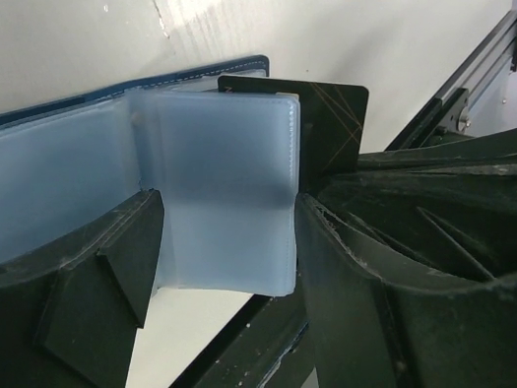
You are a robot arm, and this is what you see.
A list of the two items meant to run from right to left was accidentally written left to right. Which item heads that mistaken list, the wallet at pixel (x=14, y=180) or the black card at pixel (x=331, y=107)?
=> the wallet
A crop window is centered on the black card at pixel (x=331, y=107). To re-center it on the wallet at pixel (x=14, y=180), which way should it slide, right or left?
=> left
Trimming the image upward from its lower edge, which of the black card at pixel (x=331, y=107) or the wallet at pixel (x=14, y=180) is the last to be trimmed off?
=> the black card
